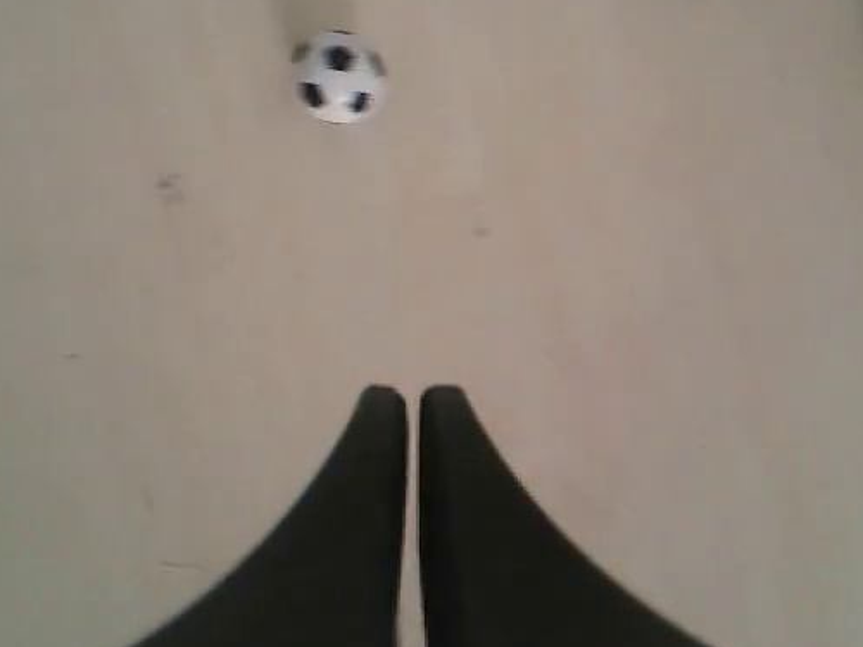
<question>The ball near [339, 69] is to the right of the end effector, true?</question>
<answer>no</answer>
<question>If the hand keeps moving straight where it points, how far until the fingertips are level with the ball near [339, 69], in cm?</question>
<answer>20.9</answer>
